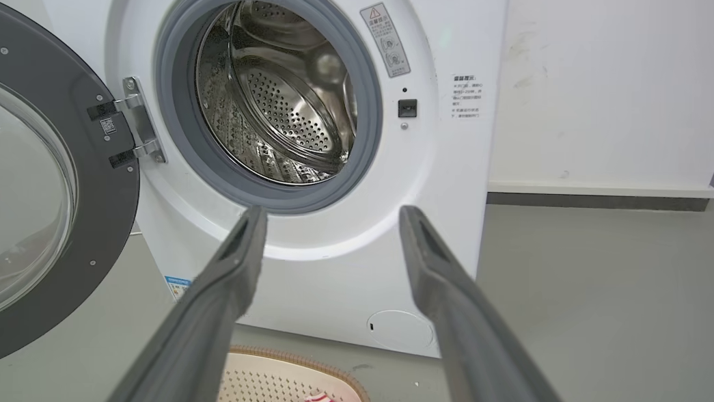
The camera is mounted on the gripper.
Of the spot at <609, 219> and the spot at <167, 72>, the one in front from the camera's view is the spot at <167, 72>.
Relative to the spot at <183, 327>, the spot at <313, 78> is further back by 73.5 centimeters.
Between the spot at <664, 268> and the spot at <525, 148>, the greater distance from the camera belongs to the spot at <525, 148>.
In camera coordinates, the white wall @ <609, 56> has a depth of 84.3 centimeters.
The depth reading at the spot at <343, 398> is 48.6 centimeters.
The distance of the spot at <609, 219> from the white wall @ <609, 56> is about 43.4 centimeters.
